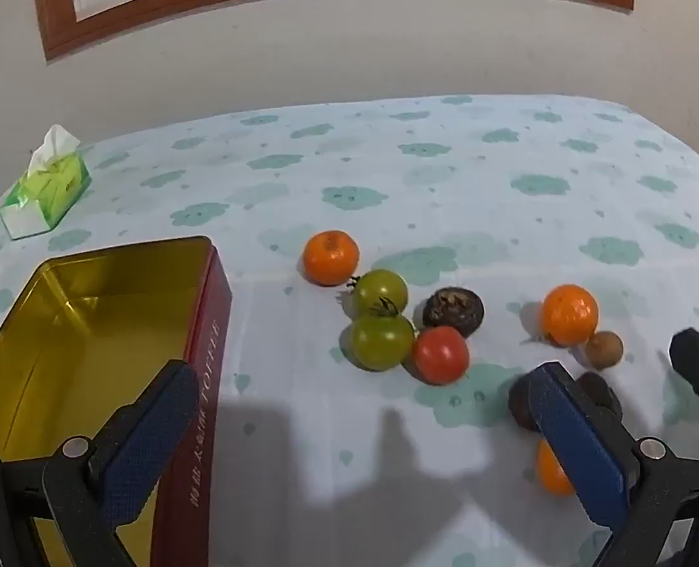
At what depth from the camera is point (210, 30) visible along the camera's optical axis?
0.696 metres

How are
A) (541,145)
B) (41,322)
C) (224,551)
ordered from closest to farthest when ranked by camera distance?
1. (224,551)
2. (41,322)
3. (541,145)

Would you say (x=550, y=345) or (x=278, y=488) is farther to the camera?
(x=550, y=345)

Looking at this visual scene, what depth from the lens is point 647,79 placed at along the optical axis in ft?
2.332

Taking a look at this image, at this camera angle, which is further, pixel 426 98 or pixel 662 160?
pixel 426 98

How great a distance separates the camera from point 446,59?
0.740m

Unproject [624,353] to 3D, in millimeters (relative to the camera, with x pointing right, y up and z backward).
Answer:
(185, -52, -216)

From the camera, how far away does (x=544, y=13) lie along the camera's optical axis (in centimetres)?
65.0

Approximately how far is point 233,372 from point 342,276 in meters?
0.102

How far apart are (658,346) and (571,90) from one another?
81.4 cm

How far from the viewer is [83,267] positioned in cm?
27.0

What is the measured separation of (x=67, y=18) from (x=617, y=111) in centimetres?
133.5

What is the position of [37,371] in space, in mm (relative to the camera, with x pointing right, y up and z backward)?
(-248, -77, -234)

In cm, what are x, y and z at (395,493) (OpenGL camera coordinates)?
(2.2, -10.6, -17.6)

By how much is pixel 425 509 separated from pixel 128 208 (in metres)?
0.437

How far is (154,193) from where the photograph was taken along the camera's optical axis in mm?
436

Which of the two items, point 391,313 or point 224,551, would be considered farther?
point 391,313

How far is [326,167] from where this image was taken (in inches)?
17.30

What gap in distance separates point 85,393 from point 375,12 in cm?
82.7

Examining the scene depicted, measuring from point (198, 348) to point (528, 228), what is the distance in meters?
0.286

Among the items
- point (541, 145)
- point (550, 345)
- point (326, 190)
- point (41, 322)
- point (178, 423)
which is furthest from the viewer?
point (541, 145)

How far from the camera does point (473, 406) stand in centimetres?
20.8

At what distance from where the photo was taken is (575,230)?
316 mm
